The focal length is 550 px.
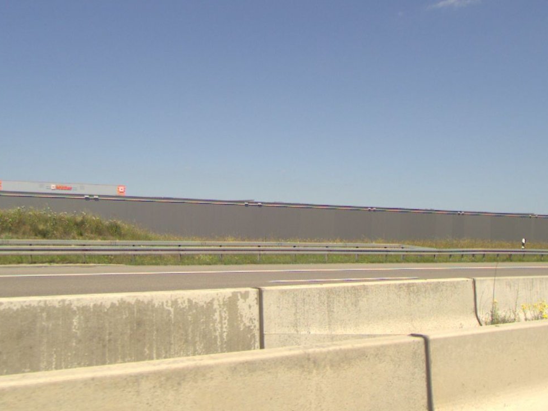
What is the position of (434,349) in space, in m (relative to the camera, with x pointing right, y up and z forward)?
(1.06, -0.93, 3.74)

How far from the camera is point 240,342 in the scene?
18.0ft

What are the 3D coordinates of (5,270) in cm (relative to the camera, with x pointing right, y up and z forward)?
(-796, -184, 1576)

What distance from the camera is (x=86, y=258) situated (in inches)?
838

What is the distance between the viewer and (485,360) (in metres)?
4.02

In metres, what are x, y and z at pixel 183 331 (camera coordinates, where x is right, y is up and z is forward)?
(-0.87, -1.16, 5.19)

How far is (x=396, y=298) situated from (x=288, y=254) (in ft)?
64.9

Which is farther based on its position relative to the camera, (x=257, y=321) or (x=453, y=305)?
(x=453, y=305)

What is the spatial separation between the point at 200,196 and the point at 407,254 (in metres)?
44.9

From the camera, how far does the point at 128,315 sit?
16.0 ft

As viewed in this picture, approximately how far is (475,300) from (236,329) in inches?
152

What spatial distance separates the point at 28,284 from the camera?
12076 millimetres

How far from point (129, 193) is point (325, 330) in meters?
62.8

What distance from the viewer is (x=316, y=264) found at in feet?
73.3

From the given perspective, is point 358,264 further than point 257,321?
Yes

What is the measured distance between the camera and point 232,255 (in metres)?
24.9

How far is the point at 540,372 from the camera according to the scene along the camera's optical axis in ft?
14.5

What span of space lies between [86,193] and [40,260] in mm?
45782

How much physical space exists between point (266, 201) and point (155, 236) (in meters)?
52.1

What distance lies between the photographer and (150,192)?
67.8 meters

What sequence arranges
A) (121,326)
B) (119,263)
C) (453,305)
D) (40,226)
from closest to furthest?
(121,326), (453,305), (119,263), (40,226)

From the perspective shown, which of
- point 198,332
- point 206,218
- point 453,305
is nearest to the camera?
point 198,332
